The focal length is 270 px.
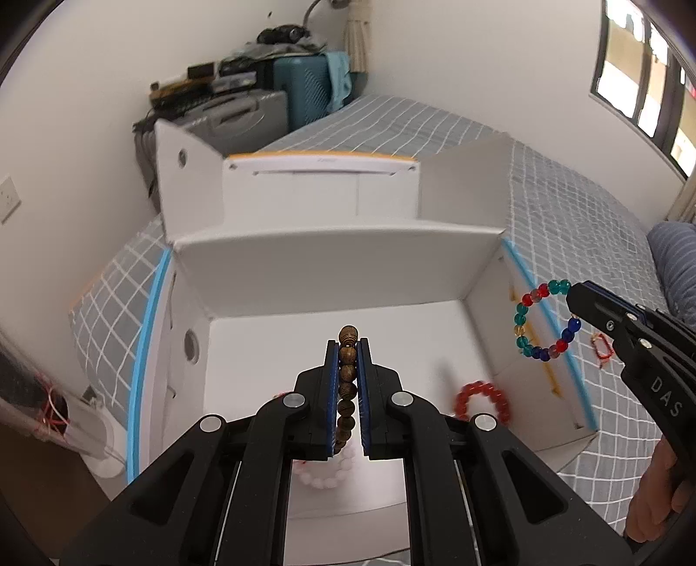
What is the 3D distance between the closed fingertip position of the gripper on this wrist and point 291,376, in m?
0.149

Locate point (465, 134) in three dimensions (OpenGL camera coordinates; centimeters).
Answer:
(44.1, 55.5, -80.1)

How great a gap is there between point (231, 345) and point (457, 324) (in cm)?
27.0

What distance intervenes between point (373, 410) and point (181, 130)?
11.83 inches

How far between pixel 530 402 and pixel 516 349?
6.1 cm

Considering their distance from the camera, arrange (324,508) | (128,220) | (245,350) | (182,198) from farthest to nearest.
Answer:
(128,220), (245,350), (182,198), (324,508)

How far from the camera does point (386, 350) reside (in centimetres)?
28.5

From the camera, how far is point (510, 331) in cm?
24.6

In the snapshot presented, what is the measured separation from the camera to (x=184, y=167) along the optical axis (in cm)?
22.5

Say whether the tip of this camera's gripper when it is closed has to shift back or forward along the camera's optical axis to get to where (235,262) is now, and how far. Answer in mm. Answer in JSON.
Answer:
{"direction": "forward", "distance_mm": 95}

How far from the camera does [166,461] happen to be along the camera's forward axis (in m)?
0.045

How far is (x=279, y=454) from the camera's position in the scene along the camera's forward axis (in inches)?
2.05

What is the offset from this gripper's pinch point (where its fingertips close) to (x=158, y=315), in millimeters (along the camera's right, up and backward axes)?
(-139, 12, -32)

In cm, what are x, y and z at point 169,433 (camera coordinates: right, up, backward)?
(-13.2, -11.1, -14.5)

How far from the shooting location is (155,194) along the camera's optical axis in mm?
595

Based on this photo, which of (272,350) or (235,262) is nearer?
(235,262)

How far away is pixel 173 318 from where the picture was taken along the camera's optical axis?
0.630 ft

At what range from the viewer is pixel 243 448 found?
0.060 m

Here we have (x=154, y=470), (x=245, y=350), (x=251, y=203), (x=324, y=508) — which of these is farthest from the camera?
(x=251, y=203)

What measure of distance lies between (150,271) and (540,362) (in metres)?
0.491

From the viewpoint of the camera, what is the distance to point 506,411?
238mm

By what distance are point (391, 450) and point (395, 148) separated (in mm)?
788

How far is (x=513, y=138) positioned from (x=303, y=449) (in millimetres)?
1261

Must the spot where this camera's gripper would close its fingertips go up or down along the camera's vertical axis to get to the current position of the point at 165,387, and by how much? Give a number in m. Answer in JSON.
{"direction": "down", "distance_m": 0.041}

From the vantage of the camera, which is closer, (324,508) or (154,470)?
(154,470)

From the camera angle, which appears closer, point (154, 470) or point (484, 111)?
point (154, 470)

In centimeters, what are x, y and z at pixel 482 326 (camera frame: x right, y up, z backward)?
(16.9, -5.0, -29.8)
